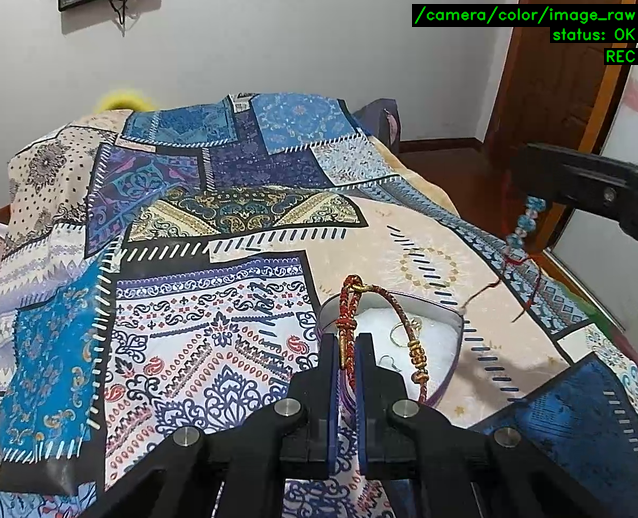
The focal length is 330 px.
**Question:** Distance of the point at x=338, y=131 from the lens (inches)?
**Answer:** approximately 25.4 in

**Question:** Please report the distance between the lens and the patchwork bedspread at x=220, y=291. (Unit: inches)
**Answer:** approximately 9.9 in

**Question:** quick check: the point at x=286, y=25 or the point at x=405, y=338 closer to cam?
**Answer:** the point at x=405, y=338

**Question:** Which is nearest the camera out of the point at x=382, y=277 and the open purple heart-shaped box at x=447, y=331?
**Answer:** the open purple heart-shaped box at x=447, y=331

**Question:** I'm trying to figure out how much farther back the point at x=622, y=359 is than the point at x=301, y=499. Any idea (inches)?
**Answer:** approximately 1.9 in

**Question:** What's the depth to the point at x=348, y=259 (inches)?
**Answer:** approximately 11.6 in

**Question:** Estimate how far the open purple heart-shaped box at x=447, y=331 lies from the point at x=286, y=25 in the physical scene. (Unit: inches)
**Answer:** approximately 54.0 in

